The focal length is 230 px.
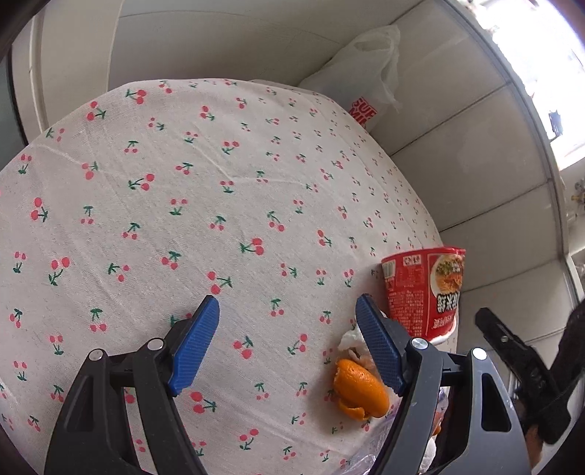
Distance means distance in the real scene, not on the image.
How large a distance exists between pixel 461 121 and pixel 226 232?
33.86 inches

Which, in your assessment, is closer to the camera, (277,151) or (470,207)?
(277,151)

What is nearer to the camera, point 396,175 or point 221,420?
point 221,420

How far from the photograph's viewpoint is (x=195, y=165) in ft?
0.47

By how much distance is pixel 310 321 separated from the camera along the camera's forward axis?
157 millimetres

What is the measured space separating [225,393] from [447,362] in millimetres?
116

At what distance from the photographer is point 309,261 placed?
0.17m

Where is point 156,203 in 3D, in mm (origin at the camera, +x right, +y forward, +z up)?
(-83, 120, 21)

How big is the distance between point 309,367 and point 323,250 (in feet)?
0.31

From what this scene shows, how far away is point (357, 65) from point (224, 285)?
665mm

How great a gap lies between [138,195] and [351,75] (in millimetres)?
647

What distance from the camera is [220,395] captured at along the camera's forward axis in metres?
0.10

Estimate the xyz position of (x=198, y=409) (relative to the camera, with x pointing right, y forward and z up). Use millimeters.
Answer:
(-52, 92, -97)

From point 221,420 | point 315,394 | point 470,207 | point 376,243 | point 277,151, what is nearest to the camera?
point 221,420

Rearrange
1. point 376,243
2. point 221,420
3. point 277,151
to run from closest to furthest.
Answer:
point 221,420
point 277,151
point 376,243

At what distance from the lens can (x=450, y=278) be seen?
0.16 m

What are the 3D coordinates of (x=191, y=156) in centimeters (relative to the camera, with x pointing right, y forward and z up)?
(-7.2, 14.5, 5.9)

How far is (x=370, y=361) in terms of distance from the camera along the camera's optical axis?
150 mm

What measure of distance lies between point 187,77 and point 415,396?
1.495ft

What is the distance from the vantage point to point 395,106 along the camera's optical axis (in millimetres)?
553

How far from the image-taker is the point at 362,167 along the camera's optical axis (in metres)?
0.28

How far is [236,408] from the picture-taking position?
4.11 inches
